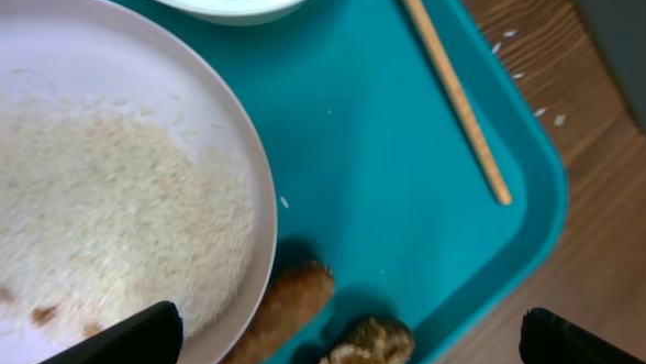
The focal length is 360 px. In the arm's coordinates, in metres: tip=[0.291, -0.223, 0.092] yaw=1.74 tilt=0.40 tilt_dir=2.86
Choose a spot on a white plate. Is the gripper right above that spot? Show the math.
White plate: at (86, 53)
Where the gripper would land: (317, 239)
Gap right in the picture ~ -0.102 m
Gap up in the picture ~ 0.088 m
Picture right, in the arm's axes = (cos(yaw), sin(yaw)) = (cos(1.74), sin(1.74)) = (-0.168, 0.986)
Picture up, in the arm's axes = (-sin(yaw), cos(yaw)) = (-0.986, -0.168)
Move = gap right * picture right + gap up * picture up = -0.102 * (-0.168, 0.986) + 0.088 * (-0.986, -0.168) = (-0.070, -0.115) m
New position = tip + move = (0.291, -0.223) + (-0.070, -0.115) = (0.221, -0.338) m
Length of the move = sqrt((-0.070)**2 + (-0.115)**2) = 0.135 m
Lined up (within 0.02 m)? 0.135 >= 0.02, so no
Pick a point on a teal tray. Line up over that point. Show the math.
Teal tray: at (429, 250)
Where the gripper would land: (317, 239)
Gap right in the picture ~ 0.065 m
Gap up in the picture ~ -0.008 m
Picture right, in the arm's axes = (cos(yaw), sin(yaw)) = (cos(1.74), sin(1.74)) = (-0.168, 0.986)
Picture up, in the arm's axes = (-sin(yaw), cos(yaw)) = (-0.986, -0.168)
Move = gap right * picture right + gap up * picture up = 0.065 * (-0.168, 0.986) + (-0.008) * (-0.986, -0.168) = (-0.003, 0.065) m
New position = tip + move = (0.291, -0.223) + (-0.003, 0.065) = (0.288, -0.158) m
Length of the move = sqrt((-0.003)**2 + 0.065**2) = 0.065 m
Lined up to begin with (within 0.02 m)? 0.065 >= 0.02, so no
